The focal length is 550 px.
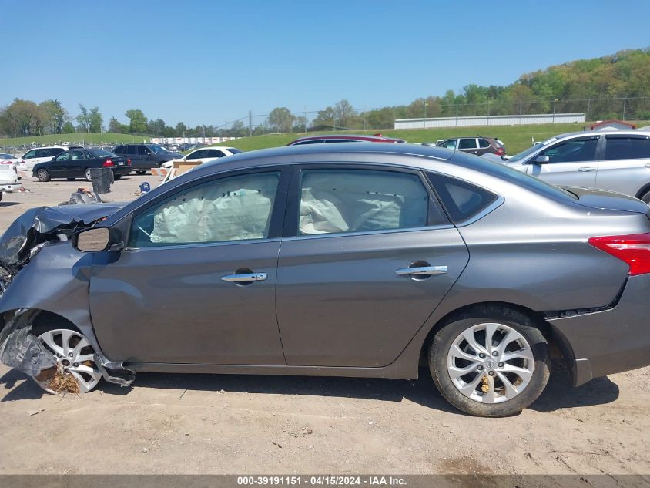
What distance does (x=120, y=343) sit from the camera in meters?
3.88

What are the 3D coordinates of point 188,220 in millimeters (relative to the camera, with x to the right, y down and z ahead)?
(-961, -163, 3864)

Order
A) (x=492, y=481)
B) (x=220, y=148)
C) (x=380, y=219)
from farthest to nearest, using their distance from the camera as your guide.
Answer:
(x=220, y=148) > (x=380, y=219) > (x=492, y=481)

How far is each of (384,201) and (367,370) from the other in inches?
44.0

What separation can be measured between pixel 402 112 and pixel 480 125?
9.41 meters

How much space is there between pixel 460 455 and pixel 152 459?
1813 millimetres

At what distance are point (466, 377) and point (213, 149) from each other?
21.7m

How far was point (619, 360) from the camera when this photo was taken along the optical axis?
3.35m

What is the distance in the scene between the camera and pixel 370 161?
366 cm

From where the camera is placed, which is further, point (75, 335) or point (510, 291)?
point (75, 335)

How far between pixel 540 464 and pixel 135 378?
118 inches

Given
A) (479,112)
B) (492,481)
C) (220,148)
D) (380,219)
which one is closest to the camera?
(492,481)

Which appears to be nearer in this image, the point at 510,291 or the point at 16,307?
the point at 510,291

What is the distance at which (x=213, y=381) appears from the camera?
427 cm

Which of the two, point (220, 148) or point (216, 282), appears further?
point (220, 148)

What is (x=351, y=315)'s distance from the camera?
11.5 ft

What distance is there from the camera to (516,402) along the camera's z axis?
11.5 ft

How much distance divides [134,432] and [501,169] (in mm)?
3046

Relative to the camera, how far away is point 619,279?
10.7ft

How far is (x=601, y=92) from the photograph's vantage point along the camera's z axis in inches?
2676

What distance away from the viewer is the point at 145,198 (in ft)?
12.8

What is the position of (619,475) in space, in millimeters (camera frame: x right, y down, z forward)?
(1578, 1237, 2942)

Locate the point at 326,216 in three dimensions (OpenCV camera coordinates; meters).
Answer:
(0.01, -0.18, 3.64)
